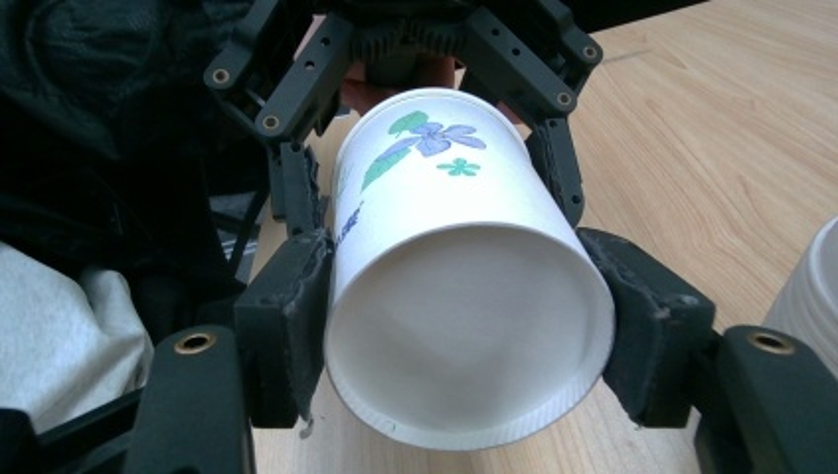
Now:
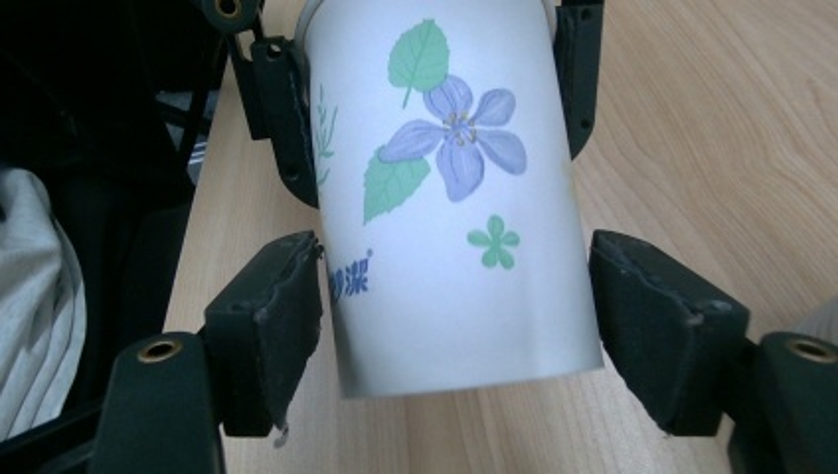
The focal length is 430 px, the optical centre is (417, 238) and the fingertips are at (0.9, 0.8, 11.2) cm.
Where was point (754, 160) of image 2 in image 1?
[700, 241]
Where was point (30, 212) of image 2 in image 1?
[122, 305]
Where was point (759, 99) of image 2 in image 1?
[702, 192]
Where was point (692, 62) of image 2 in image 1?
[647, 164]
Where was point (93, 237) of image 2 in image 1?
[165, 325]
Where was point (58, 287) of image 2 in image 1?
[139, 366]
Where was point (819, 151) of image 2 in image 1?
[751, 231]
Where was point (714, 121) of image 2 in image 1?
[667, 211]
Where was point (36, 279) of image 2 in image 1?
[127, 359]
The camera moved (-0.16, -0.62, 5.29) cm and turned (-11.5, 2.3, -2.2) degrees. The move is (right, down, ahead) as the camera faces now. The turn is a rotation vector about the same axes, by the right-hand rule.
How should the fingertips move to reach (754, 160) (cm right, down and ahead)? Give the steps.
In image 1: (700, 241)
Lens distortion: small
Corrected for the turn = (700, 241) rotated by (11.5, -2.3, 2.2) degrees = (682, 165)
Disparity in x = 682 - 754 = -72 px
Pixels from centre = 682 - 417 = 265 px
Depth = (focal length × move right - pixels from centre × move ahead) / disparity = (430 × (-0.16) - 265 × 5.29) / (-72) = (-68.8 - 1401.85) / (-72) = -1470.65 / (-72) = 20.4 cm
Right of the camera ≈ 16.2 cm
Down from the camera ≈ -3.7 cm
Offset = (right, down, depth) - fingertips = (16.2, -3.7, 20.4) - (0.9, 0.8, 11.2) = (15.3, -4.5, 9.2) cm
Between the fingers? no
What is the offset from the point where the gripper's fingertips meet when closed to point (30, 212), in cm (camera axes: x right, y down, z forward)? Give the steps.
In image 1: (122, 305)
Lens distortion: small
Corrected for the turn = (122, 305) rotated by (11.5, -2.3, 2.2) degrees = (98, 207)
Disparity in x = 98 - 30 = 68 px
Pixels from centre = 98 - 417 = -319 px
Depth = (focal length × move right - pixels from centre × move ahead) / disparity = (430 × (-0.16) - (-319) × 5.29) / 68 = (-68.8 - (-1687.51)) / 68 = 1618.71 / 68 = 23.8 cm
Right of the camera ≈ -21.6 cm
Down from the camera ≈ -1.5 cm
Offset = (right, down, depth) - fingertips = (-21.6, -1.5, 23.8) - (0.9, 0.8, 11.2) = (-22.5, -2.3, 12.6) cm
Between the fingers? no
